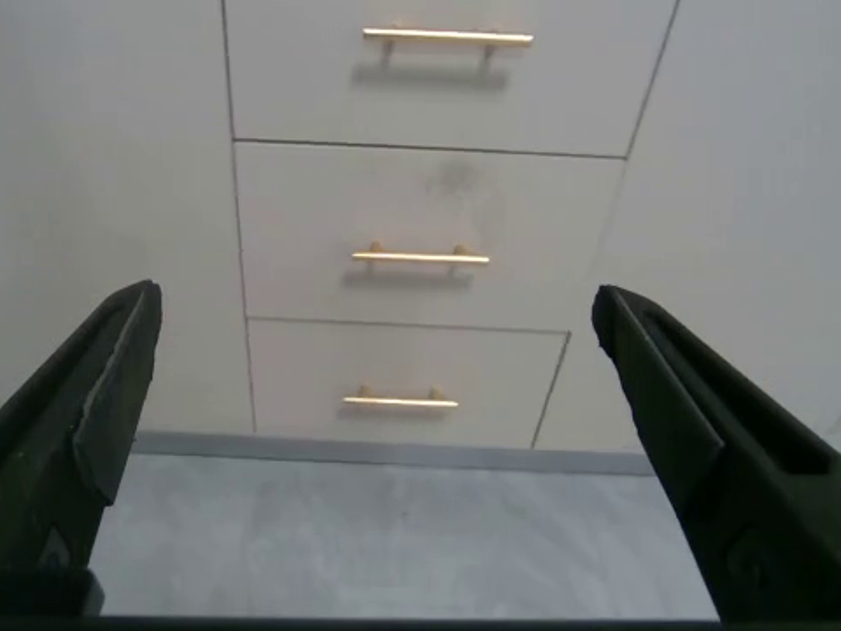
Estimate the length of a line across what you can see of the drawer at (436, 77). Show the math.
Real size ≈ 39.6 cm
Edges: (232, 77), (650, 77)
Size in the image = 650 − 232 = 418 px
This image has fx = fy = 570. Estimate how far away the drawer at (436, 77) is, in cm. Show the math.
Distance from the camera = focal length × real size ÷ size in the image = 570 × 39.6 ÷ 418 = 54.0 cm
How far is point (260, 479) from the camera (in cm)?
85.8
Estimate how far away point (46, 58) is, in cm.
54.1
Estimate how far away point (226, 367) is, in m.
0.79
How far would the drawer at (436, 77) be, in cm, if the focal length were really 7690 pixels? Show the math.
Distance from the camera = focal length × real size ÷ size in the image = 7690 × 39.6 ÷ 418 = 728.5 cm
